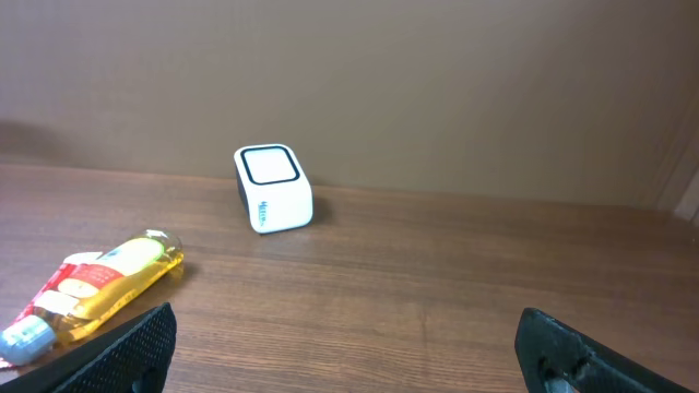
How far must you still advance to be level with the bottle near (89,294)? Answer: Roughly 0.170 meters ahead of the tips.
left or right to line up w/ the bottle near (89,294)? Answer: The answer is left.
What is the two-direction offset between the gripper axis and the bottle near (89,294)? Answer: The gripper should go 0.226 meters to the left and 0.135 meters down.
